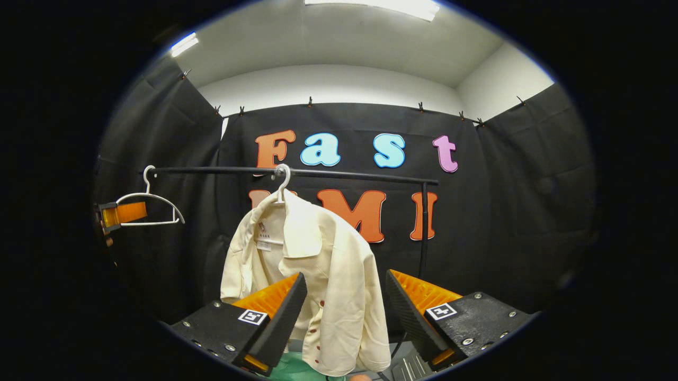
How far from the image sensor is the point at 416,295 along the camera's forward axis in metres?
0.09

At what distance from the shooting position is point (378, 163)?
1000mm

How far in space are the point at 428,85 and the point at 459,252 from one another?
9.120 feet

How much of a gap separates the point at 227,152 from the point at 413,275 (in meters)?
1.60

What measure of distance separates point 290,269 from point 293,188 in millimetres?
767

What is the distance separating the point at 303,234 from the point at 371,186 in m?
0.73

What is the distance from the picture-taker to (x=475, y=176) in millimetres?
985

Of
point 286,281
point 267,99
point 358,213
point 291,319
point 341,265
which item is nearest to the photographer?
point 291,319

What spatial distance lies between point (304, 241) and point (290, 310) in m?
0.19

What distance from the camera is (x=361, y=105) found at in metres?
1.12

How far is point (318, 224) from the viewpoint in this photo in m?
0.30

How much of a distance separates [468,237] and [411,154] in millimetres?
778

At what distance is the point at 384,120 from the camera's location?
108.1 cm

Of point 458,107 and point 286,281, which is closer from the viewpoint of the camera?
point 286,281

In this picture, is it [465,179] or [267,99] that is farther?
[267,99]

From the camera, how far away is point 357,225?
36.20 inches

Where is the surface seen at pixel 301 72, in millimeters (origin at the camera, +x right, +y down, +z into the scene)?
(-571, -2034, 1819)

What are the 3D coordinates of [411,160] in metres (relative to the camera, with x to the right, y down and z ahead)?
(0.455, -0.249, 1.004)

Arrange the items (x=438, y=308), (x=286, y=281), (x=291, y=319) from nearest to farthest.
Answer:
(x=438, y=308)
(x=291, y=319)
(x=286, y=281)

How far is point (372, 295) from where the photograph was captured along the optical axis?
0.26 m

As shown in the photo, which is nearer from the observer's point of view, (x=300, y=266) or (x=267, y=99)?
(x=300, y=266)

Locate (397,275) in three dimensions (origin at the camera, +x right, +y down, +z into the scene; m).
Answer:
(0.049, 0.079, 0.125)

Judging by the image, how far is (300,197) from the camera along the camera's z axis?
976mm
